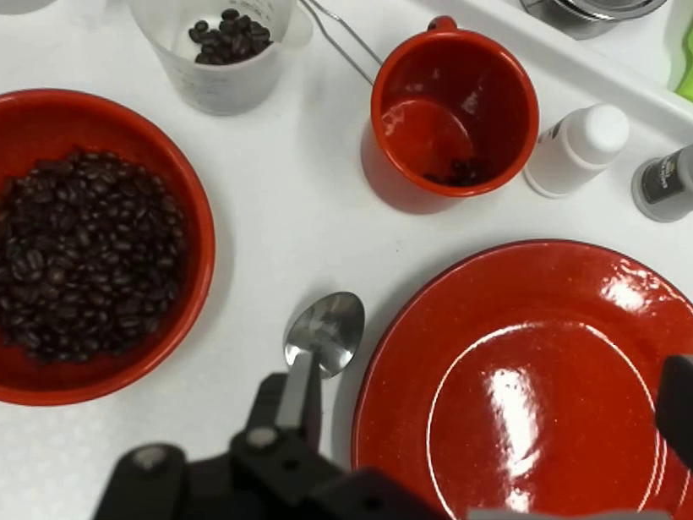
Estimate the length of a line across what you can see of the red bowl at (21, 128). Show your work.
Actual size ≈ 16.1 cm
Opposite edges: (46, 90), (46, 404)
Size in pixels = 404 − 90 = 314 px
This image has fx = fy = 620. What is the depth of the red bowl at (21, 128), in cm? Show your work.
Depth = focal length × actual size ÷ size in pixels = 620 × 16.1 ÷ 314 = 31.8 cm
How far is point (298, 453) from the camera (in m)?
0.110
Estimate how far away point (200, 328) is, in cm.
38.0
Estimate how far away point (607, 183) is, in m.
0.428
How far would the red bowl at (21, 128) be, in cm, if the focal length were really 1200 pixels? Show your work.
Depth = focal length × actual size ÷ size in pixels = 1200 × 16.1 ÷ 314 = 61.5 cm
